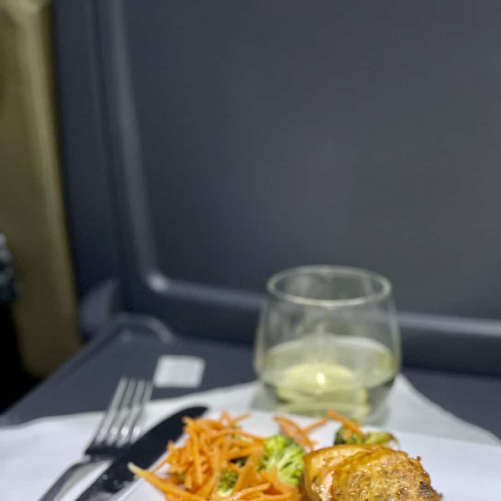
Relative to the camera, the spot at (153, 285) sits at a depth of 0.787m.
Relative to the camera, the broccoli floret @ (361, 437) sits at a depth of 0.568m.
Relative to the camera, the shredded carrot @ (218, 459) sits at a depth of 0.559m.
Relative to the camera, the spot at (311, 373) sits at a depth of 0.647m.
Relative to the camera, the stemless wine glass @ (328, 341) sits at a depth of 0.656m.
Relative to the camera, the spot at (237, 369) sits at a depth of 0.746m.
